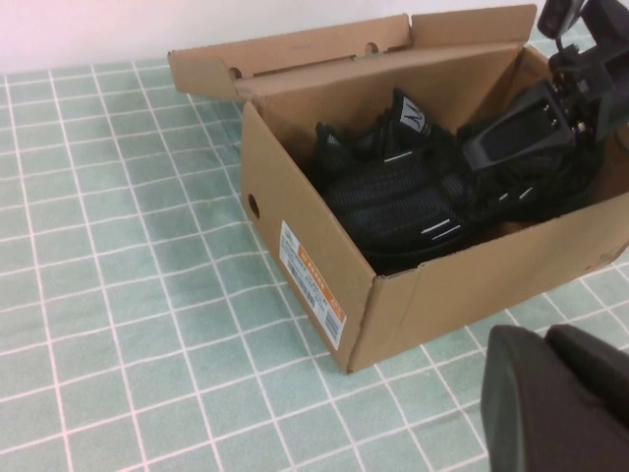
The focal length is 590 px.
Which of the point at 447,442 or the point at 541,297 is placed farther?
the point at 541,297

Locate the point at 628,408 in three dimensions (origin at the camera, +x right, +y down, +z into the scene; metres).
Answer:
(0.045, 0.023, 0.084)

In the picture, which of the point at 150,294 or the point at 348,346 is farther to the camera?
the point at 150,294

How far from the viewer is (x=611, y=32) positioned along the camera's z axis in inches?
15.42

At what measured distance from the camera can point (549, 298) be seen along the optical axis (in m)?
0.551

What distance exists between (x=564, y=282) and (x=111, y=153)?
0.463 meters

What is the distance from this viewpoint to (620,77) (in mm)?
400

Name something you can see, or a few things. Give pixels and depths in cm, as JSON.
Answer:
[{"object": "shoe", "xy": [393, 192], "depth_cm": 50.9}, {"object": "orange label", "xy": [310, 285], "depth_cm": 47.9}, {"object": "box", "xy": [306, 226], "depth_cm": 44.9}]

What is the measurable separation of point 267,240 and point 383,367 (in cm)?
15.4

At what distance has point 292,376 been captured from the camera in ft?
1.534

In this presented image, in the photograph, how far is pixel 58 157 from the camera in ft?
1.958

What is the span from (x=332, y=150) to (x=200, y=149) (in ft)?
0.605

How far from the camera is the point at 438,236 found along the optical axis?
49.8cm

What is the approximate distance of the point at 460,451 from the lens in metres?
0.442

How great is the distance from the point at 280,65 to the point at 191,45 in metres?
0.128

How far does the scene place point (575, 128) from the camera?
1.407 feet

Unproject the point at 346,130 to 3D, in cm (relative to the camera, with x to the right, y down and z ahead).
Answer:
(3.4, -11.0, 57.0)

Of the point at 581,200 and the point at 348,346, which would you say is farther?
the point at 581,200
